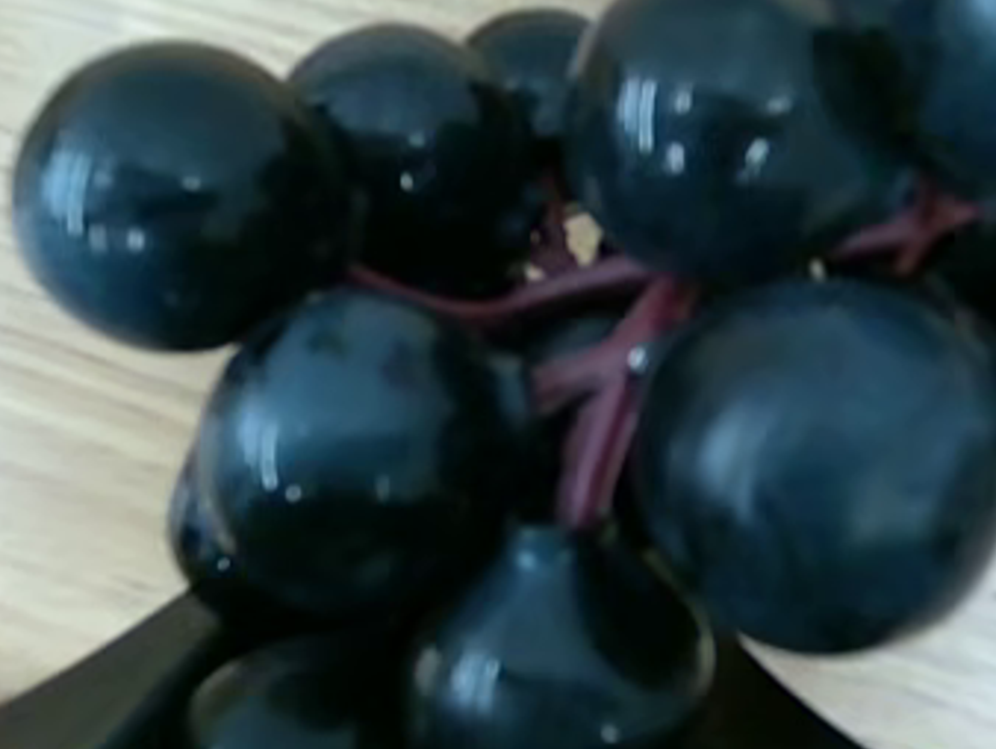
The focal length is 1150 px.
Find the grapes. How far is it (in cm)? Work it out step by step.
Pixel: (726, 216)
Edges: (576, 191), (855, 58)
Span in pixels = √((855 − 576)² + (191 − 58)²) = 309 px
Real span ≈ 2.2 cm
Depth = focal length × real span ÷ span in pixels = 1150 × 2.2 ÷ 309 = 8.2 cm
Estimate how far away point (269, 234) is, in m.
0.083
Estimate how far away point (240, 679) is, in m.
0.084
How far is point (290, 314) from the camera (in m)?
0.084
